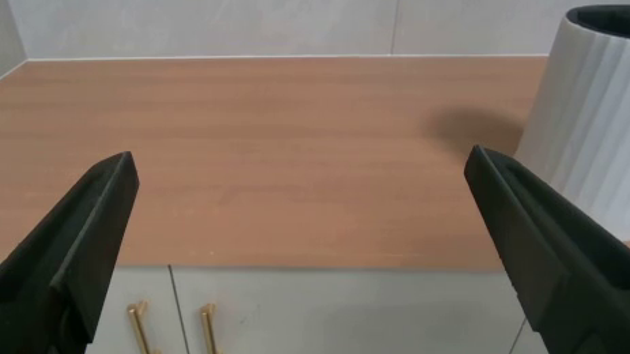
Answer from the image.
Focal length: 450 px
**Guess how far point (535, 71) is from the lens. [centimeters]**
91.2 cm.

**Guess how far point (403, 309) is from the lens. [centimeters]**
51.4 cm.

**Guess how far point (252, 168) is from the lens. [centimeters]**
57.6 cm.

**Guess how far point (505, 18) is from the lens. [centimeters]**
94.7 cm.

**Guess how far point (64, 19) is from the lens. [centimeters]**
88.7 cm.

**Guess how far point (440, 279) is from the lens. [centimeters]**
48.4 cm.

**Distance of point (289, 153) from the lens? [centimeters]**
60.9 cm.

